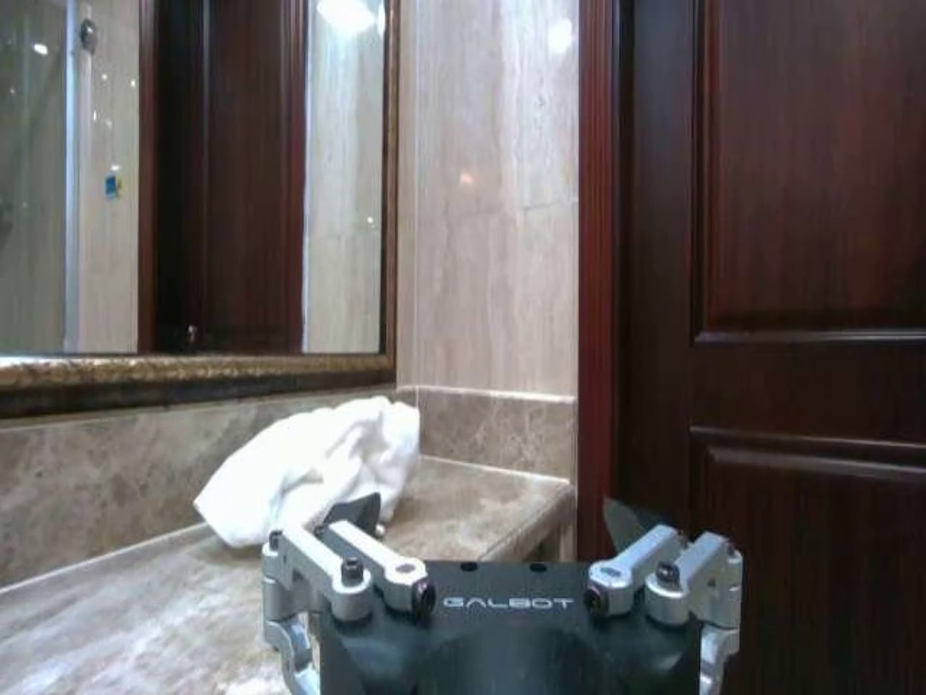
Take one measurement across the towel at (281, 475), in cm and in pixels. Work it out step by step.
Actual span ≈ 26.9 cm
Endpoints: (203, 489), (417, 453)
Span in the image = √((417 − 203)² + (489 − 453)²) = 217 px
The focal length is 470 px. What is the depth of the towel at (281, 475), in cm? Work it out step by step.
Depth = focal length × actual span ÷ span in the image = 470 × 26.9 ÷ 217 = 58.3 cm
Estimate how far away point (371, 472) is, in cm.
64.5
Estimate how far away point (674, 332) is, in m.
0.92
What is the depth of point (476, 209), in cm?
101.7
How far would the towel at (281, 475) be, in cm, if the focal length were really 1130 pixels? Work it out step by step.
Depth = focal length × actual span ÷ span in the image = 1130 × 26.9 ÷ 217 = 140.1 cm
